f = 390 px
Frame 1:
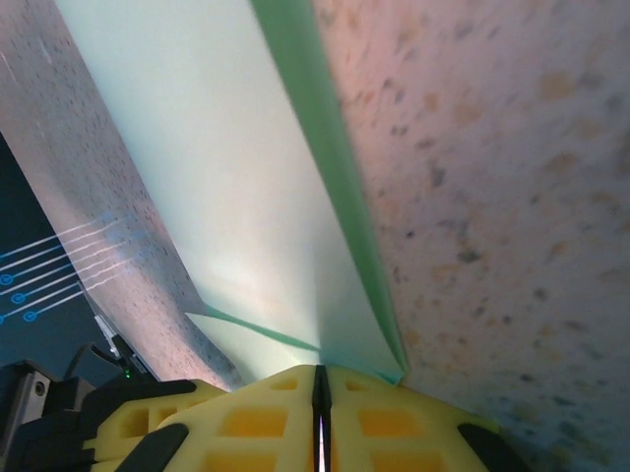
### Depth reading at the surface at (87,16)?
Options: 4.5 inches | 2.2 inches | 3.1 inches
4.5 inches

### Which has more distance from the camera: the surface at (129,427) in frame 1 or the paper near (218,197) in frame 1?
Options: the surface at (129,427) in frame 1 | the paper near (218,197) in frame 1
the surface at (129,427) in frame 1

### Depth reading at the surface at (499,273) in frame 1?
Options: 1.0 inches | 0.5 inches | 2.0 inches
2.0 inches

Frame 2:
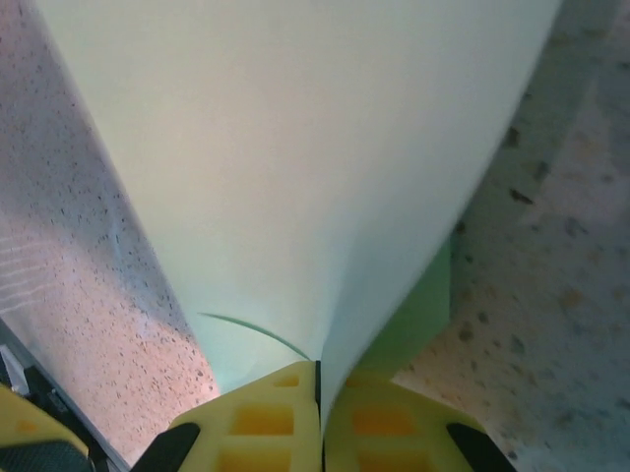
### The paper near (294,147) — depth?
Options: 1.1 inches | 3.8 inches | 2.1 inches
3.8 inches

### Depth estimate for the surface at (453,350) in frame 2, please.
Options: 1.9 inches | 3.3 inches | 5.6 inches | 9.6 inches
3.3 inches

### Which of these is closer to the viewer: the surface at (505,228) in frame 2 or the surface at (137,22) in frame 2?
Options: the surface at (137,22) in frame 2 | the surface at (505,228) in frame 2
the surface at (505,228) in frame 2

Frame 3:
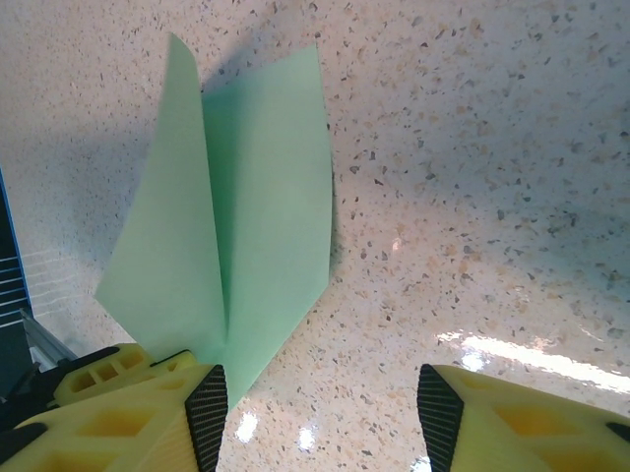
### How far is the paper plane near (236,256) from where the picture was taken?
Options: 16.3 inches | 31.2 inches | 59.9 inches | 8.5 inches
8.5 inches

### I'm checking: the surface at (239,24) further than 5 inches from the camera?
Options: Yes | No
Yes

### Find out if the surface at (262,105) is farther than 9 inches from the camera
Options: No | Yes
No

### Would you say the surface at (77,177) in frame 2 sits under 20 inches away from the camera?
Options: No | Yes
Yes

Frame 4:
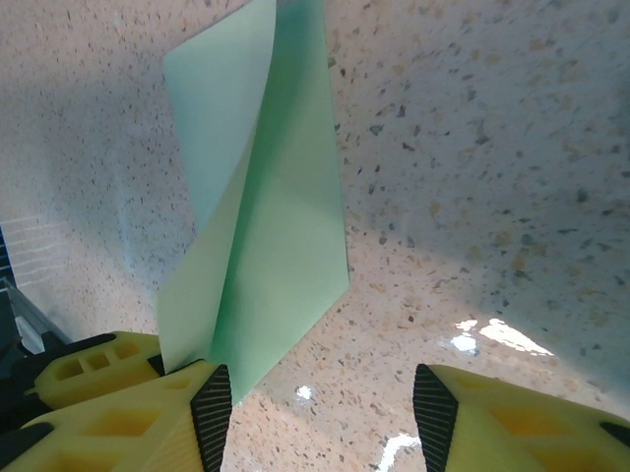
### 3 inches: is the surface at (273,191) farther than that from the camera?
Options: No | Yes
Yes

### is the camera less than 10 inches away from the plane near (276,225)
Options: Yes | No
Yes

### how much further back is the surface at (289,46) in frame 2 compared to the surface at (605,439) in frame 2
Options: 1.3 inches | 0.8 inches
0.8 inches

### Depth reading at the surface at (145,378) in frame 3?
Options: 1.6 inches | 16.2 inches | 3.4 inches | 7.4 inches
7.4 inches

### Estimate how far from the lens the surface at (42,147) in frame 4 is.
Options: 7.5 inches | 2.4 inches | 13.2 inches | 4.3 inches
13.2 inches

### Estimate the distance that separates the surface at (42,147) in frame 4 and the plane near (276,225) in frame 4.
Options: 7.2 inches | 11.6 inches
11.6 inches

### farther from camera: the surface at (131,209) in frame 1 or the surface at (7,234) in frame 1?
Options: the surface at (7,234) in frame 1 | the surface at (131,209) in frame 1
the surface at (7,234) in frame 1

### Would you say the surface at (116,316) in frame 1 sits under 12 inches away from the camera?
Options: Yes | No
No

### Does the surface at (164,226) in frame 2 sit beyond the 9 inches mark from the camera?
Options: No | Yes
No

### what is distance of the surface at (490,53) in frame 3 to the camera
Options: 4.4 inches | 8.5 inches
4.4 inches

